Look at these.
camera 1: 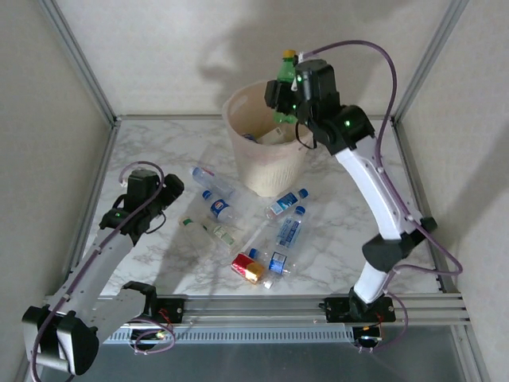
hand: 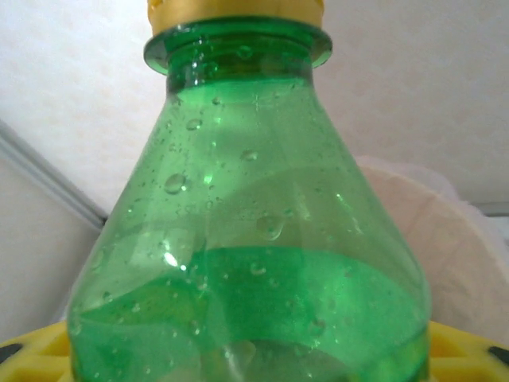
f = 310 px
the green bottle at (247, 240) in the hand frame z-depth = 6 centimeters
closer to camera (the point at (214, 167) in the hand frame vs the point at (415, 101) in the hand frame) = the point at (214, 167) in the hand frame
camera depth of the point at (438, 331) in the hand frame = 7 centimeters
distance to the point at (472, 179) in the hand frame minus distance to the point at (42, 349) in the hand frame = 44 centimeters
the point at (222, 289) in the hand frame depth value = 5 centimeters
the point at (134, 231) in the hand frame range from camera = 6 centimeters
